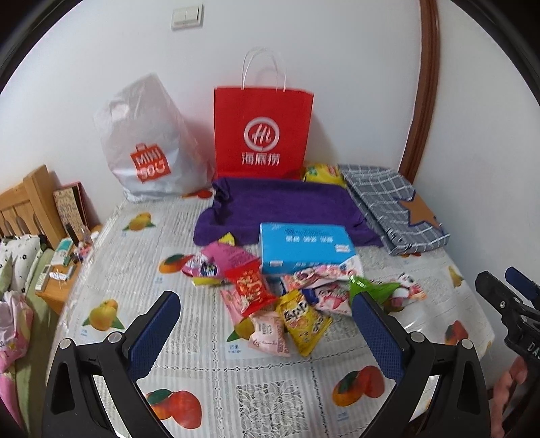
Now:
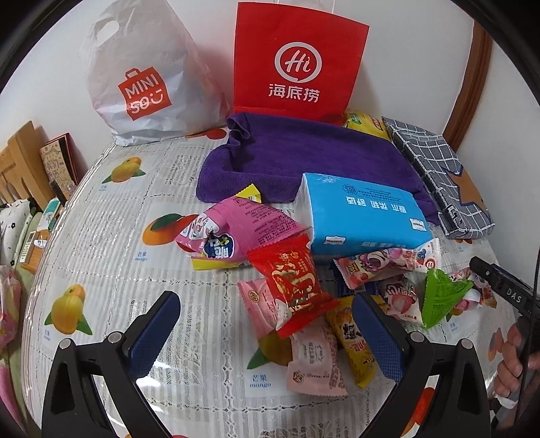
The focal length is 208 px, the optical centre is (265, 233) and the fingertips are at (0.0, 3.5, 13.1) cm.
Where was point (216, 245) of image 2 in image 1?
[207, 270]
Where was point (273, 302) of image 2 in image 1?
[240, 300]
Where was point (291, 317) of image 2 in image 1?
[248, 306]
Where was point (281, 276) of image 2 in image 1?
[241, 282]
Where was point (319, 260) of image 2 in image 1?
[273, 277]
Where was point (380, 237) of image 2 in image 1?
[309, 259]
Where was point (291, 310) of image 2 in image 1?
[248, 302]
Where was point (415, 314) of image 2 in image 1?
[345, 309]
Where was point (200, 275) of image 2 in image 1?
[198, 289]
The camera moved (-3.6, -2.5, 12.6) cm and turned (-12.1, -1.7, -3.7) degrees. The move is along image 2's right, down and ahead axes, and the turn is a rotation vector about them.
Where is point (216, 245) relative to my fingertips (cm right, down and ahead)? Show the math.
Same point in image 1: (207, 270)
Lens distortion: small
Corrected for the turn = (207, 270) rotated by (12.1, 1.7, 3.7) degrees = (214, 222)
Shift in y = 222 - 245 = -23 px
Pixels from centre = 222 - 233 = -11 px
Depth = (focal length * move down - pixels from centre * move ahead) / shift = (208 * (-2.5) - (-11) * 12.6) / (-23) = (-520 - (-138.6)) / (-23) = -381.4 / (-23) = 16.6 cm
Right of the camera = (x - centre x) * depth / focal length = (216 - 265) * 16.6 / 208 = -3.9 cm
Down from the camera = (y - centre y) * depth / focal length = (245 - 233) * 16.6 / 208 = 1.0 cm
From the fingertips = (right, down, depth) - fingertips = (-3.9, 1.0, 16.6) - (0.0, 3.5, 13.1) = (-3.9, -2.5, 3.5) cm
Would closing now pinch that exact spot? no
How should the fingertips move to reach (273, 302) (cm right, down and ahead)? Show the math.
Same point in image 1: (240, 300)
Lens distortion: small
Corrected for the turn = (240, 300) rotated by (12.1, 1.7, 3.7) degrees = (244, 252)
Shift in y = 252 - 302 = -50 px
Pixels from centre = 252 - 233 = 19 px
Depth = (focal length * move down - pixels from centre * move ahead) / shift = (208 * (-2.5) - 19 * 12.6) / (-50) = (-520 - 239.4) / (-50) = -759.4 / (-50) = 15.2 cm
Right of the camera ~ 0.6 cm
Down from the camera ~ 5.2 cm
From the fingertips = (right, down, depth) - fingertips = (0.6, 5.2, 15.2) - (0.0, 3.5, 13.1) = (0.6, 1.7, 2.1) cm
Would closing now pinch that exact spot? no
